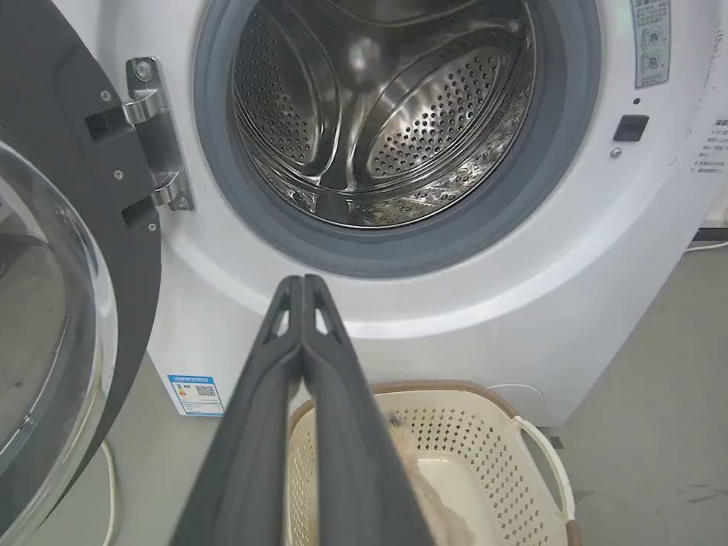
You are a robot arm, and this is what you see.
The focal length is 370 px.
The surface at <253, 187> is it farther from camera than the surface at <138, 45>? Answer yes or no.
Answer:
Yes
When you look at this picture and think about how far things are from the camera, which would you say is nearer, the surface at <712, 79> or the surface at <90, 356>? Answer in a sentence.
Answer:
It looks like the surface at <90, 356> is nearer.
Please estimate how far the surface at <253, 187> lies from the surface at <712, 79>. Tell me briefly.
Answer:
roughly 39 centimeters
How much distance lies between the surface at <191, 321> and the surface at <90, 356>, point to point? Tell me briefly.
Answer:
Just about 22 centimeters.
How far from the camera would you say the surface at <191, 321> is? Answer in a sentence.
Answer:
Its depth is about 44 centimeters.
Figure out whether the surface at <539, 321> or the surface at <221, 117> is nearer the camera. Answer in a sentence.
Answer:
The surface at <221, 117> is nearer the lens.
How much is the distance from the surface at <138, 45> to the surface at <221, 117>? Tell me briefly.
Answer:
Roughly 8 centimeters in a straight line.
